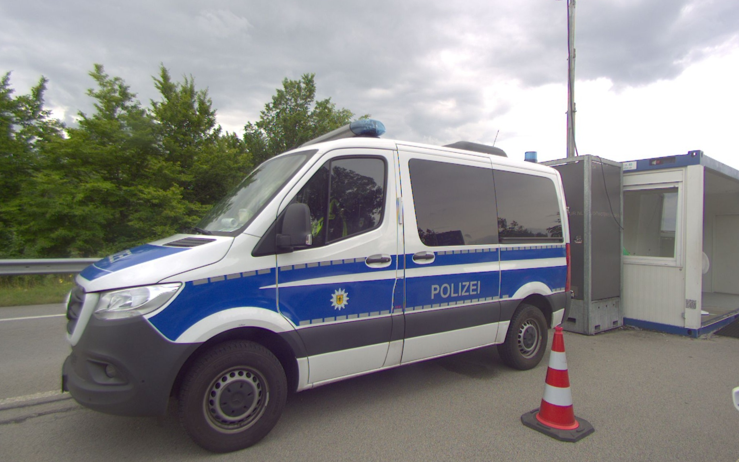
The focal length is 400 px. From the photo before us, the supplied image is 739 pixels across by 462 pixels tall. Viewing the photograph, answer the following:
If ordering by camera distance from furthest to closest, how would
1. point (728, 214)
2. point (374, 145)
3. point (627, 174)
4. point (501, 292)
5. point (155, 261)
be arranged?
point (728, 214) > point (627, 174) > point (501, 292) > point (374, 145) > point (155, 261)

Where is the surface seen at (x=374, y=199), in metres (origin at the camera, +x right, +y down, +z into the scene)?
(0.05, -0.28, 3.63)

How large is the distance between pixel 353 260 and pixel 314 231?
1.67 metres

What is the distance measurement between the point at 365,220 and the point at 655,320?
580 cm

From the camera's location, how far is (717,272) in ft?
34.6

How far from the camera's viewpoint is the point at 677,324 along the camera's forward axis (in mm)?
6255

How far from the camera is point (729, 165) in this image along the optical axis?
7.43 meters

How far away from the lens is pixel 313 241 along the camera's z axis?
480cm

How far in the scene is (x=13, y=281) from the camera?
9.64m

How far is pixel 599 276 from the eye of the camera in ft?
21.3

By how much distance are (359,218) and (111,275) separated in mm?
1981

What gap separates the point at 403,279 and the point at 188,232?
177 cm

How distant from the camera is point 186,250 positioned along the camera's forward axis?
8.63 feet

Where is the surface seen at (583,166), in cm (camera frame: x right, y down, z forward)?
(333, -96, 619)

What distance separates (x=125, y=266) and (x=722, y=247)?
13.4 metres

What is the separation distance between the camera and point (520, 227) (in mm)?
4423

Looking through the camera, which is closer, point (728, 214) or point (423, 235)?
point (423, 235)

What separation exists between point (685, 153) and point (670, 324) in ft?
8.62

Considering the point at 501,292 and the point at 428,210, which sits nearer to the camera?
the point at 428,210

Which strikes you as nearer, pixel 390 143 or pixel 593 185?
pixel 390 143

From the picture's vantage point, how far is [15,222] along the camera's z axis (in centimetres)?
1231

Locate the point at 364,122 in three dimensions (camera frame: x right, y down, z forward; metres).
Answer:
(-0.05, -0.91, 3.46)

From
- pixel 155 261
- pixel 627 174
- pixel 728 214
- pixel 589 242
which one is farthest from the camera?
pixel 728 214
